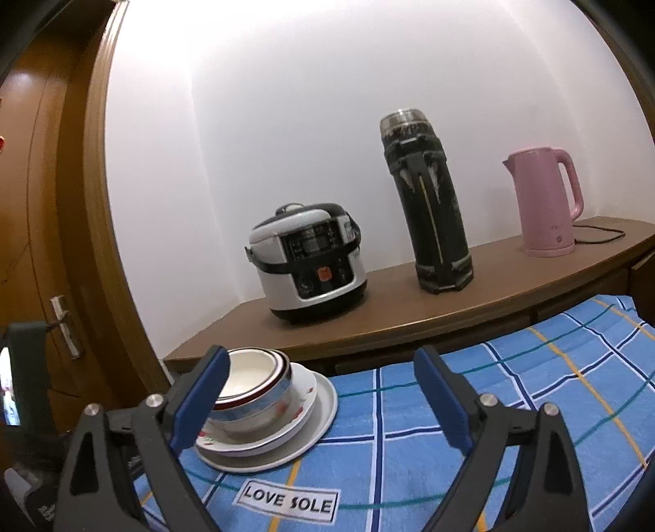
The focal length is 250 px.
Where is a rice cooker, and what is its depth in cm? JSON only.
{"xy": [303, 252], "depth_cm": 41.5}
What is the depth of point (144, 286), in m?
0.453
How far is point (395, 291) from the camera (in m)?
0.487
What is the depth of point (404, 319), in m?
0.351
